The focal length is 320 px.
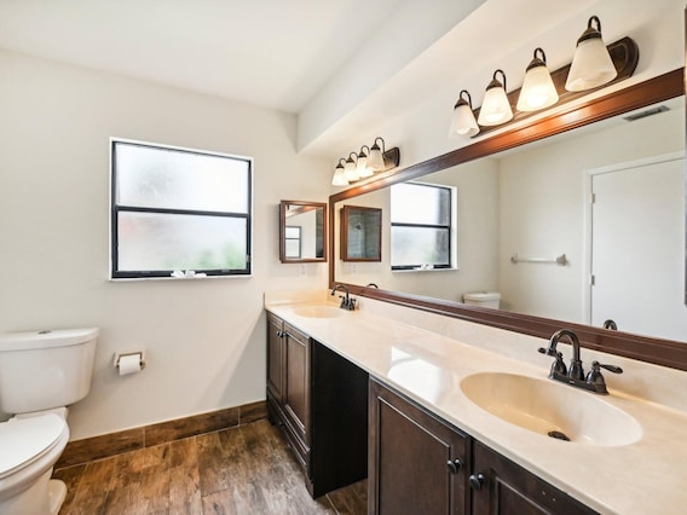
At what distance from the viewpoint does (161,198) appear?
229 cm

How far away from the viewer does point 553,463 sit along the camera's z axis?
2.27 feet

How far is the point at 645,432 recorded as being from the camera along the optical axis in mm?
812

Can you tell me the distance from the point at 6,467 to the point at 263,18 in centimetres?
233

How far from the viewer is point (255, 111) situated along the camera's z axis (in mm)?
2557

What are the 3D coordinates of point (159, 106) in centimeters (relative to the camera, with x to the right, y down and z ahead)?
(-130, -106, 224)

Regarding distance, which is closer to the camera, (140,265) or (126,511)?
(126,511)

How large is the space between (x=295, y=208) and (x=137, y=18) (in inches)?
58.1

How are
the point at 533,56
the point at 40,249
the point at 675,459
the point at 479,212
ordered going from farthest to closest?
the point at 40,249 > the point at 479,212 > the point at 533,56 > the point at 675,459

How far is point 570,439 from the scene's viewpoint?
3.32ft

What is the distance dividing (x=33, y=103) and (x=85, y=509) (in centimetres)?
234

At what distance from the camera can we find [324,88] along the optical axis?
2.25 metres

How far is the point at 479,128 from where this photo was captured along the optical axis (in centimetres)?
147

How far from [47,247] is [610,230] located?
114 inches

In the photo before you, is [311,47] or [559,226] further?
[311,47]

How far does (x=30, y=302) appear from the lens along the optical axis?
1.91m

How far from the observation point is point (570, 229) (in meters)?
1.25

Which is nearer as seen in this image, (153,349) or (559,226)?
(559,226)

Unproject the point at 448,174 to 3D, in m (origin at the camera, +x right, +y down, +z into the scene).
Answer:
(0.57, -0.45, 1.74)

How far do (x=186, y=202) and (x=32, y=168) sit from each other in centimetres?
85

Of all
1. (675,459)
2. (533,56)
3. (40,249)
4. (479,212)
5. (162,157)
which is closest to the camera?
(675,459)

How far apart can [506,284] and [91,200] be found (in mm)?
2497

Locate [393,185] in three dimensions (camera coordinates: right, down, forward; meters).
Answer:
(0.33, -0.48, 2.11)
